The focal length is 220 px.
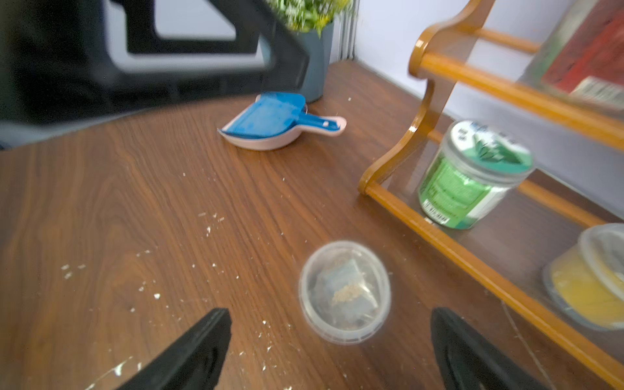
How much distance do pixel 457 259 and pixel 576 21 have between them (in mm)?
210

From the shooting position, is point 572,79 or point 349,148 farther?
point 349,148

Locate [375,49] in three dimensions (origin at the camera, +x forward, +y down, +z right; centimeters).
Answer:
(56.0, -34.9, 14.5)

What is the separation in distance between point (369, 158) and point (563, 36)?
239mm

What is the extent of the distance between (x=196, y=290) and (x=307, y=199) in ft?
0.537

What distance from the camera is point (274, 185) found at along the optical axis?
320mm

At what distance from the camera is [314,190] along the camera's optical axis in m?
0.320

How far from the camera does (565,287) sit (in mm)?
219

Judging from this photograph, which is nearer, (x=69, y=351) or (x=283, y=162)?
(x=69, y=351)

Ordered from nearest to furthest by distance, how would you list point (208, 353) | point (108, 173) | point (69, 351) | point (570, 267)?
point (208, 353)
point (69, 351)
point (570, 267)
point (108, 173)

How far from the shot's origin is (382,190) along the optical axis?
0.307m

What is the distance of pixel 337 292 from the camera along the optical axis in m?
0.173

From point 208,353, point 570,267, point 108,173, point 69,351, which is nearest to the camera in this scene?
point 208,353

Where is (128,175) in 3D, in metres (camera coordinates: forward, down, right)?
(0.314, -0.027, -0.274)

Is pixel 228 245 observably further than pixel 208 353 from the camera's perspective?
Yes

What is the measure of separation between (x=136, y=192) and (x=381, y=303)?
33.2 cm

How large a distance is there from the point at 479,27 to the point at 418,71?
130mm

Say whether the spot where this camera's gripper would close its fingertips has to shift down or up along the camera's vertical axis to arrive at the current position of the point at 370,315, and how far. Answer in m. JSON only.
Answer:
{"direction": "down", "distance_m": 0.032}

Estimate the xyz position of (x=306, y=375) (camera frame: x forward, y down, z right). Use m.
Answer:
(0.187, 0.143, -0.011)

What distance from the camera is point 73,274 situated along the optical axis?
8.90 inches

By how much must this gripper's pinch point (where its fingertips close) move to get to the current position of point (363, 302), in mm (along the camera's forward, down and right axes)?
(73, 26, 34)

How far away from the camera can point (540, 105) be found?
0.537ft

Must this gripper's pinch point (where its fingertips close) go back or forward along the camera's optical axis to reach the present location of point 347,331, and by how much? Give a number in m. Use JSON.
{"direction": "forward", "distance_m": 0.057}

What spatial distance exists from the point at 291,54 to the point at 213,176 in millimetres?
273

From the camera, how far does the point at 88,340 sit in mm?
193

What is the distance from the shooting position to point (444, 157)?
243 mm

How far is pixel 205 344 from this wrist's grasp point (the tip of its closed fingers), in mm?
45
